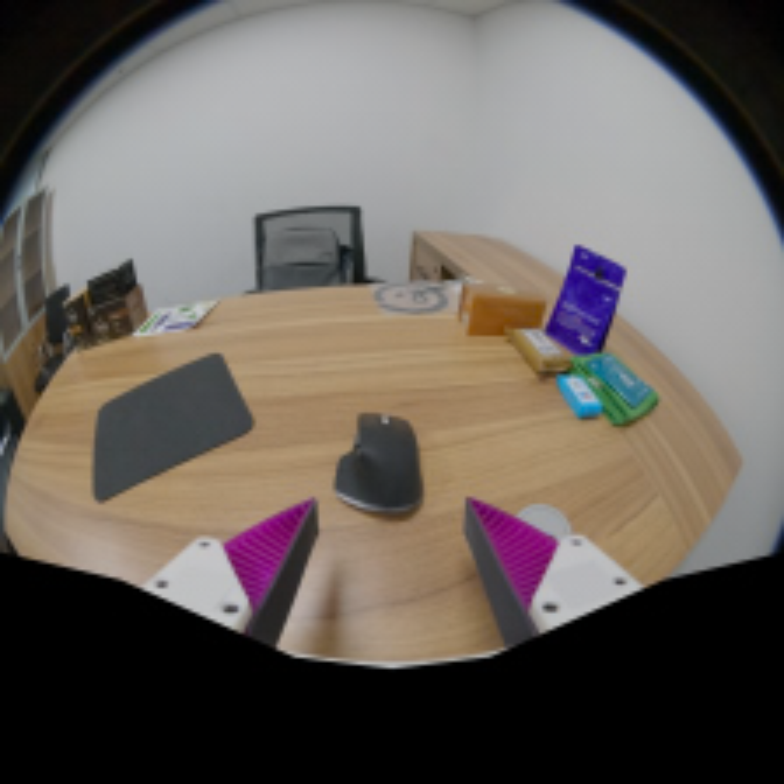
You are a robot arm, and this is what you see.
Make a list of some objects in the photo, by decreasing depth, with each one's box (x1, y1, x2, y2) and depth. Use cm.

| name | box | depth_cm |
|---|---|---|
| black mesh office chair | [256, 206, 382, 290] | 95.2 |
| orange-brown box | [458, 284, 546, 336] | 49.7 |
| purple pouch bag | [546, 245, 626, 354] | 45.7 |
| blue small packet | [584, 354, 651, 406] | 40.4 |
| green wipes packet | [570, 354, 658, 427] | 39.5 |
| blue small packet | [556, 374, 602, 420] | 37.7 |
| black mouse pad | [94, 354, 252, 500] | 31.9 |
| black computer mouse | [336, 413, 424, 514] | 25.4 |

